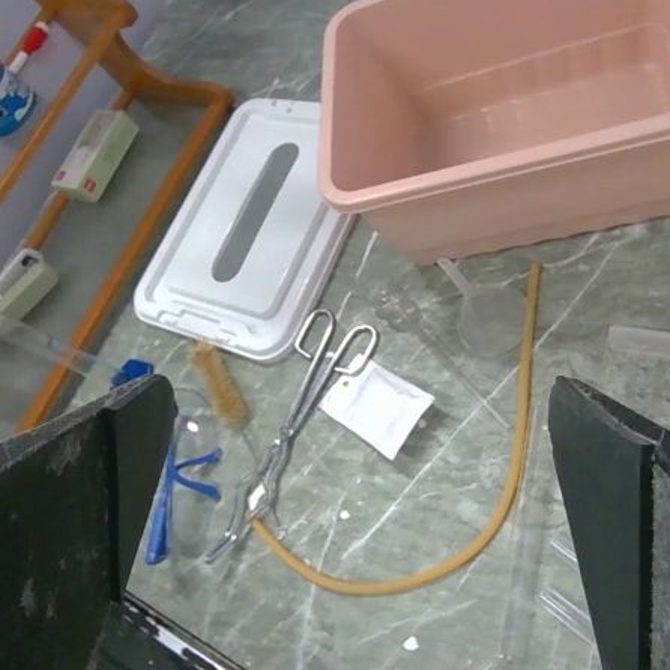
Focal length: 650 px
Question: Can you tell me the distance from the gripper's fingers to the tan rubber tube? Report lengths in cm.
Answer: 37.8

